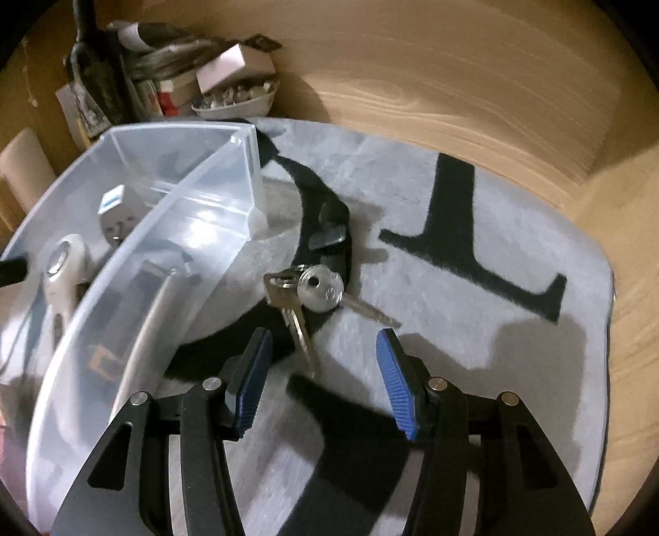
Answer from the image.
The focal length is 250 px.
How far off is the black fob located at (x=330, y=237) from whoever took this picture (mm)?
142

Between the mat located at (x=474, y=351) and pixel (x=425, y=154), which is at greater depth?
pixel (x=425, y=154)

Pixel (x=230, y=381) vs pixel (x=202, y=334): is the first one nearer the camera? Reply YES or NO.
YES

